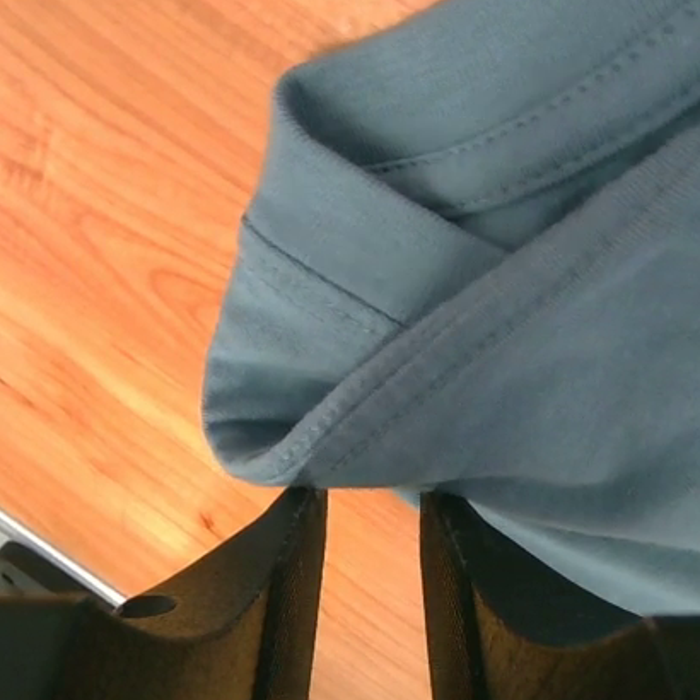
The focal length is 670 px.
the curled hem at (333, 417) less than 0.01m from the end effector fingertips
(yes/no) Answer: no
